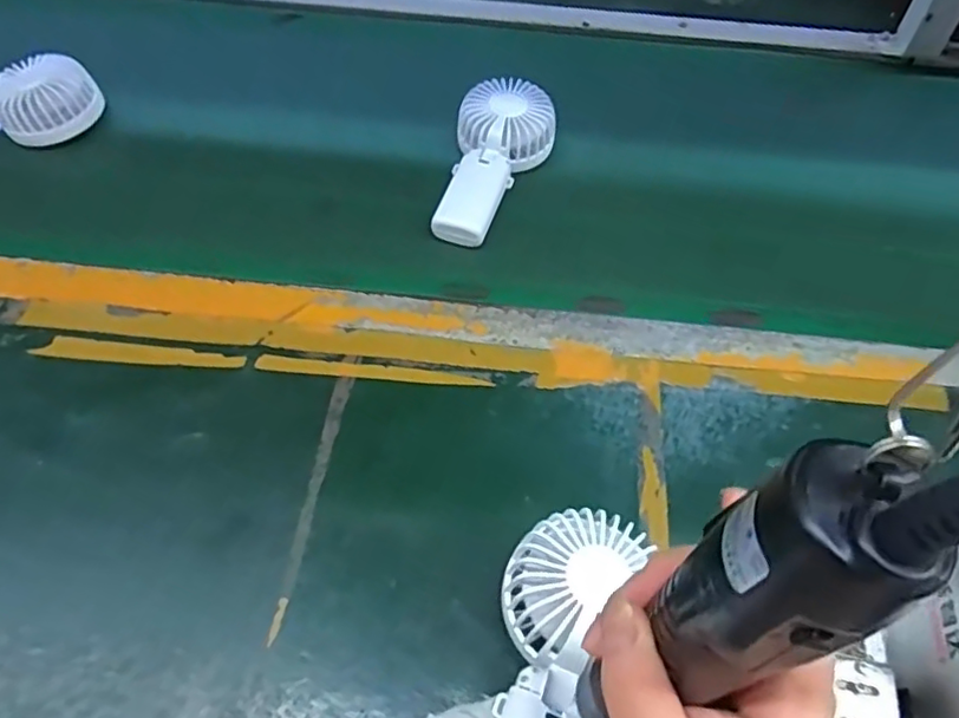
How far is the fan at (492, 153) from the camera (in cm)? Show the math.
Opposite edges: (519, 78), (476, 248)
Actual span ~ 15.3 cm
Span in the image = sqrt((519 - 476)**2 + (248 - 78)**2) = 175 px
Focal length ~ 670 px
Depth = focal length * actual span / span in the image = 670 * 15.3 / 175 = 58.6 cm
